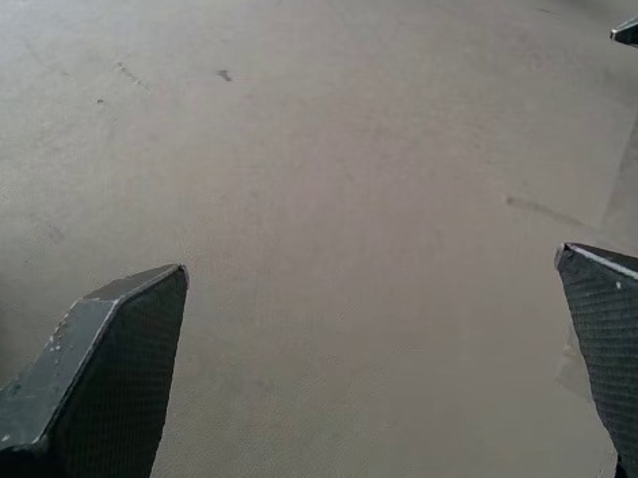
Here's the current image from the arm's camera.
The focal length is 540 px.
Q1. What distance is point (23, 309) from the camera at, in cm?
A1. About 12.5 cm.

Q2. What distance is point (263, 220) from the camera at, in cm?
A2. About 16.3 cm.

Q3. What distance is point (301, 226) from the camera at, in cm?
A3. About 16.5 cm.

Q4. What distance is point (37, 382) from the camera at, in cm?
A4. About 6.2 cm.

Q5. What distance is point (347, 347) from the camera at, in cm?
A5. About 13.8 cm.

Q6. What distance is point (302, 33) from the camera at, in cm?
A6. About 25.8 cm.

